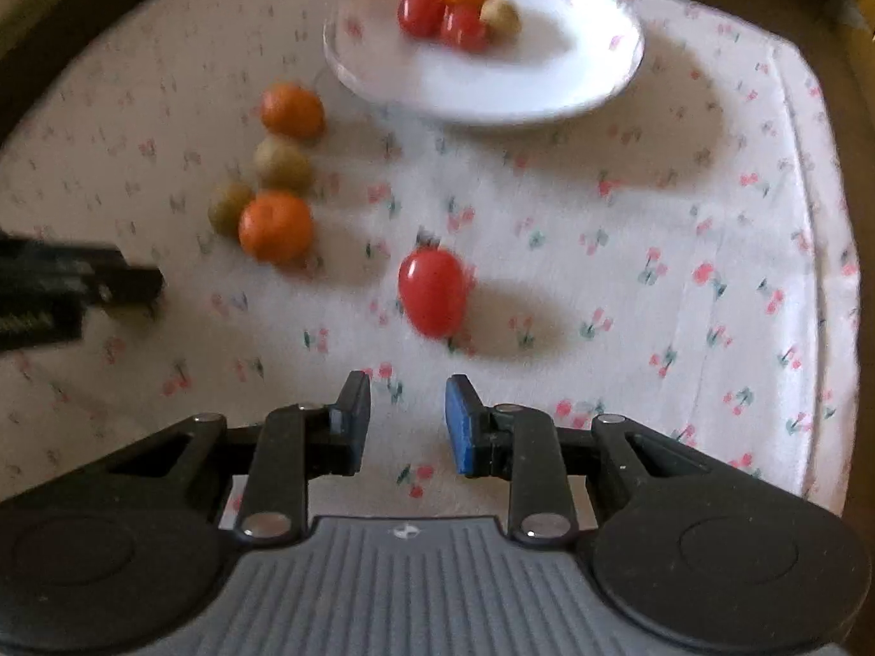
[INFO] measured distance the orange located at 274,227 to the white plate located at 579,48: 21cm.
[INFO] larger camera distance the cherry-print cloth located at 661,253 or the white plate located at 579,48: The white plate.
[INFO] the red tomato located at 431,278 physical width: 3cm.
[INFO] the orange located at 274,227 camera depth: 20cm.
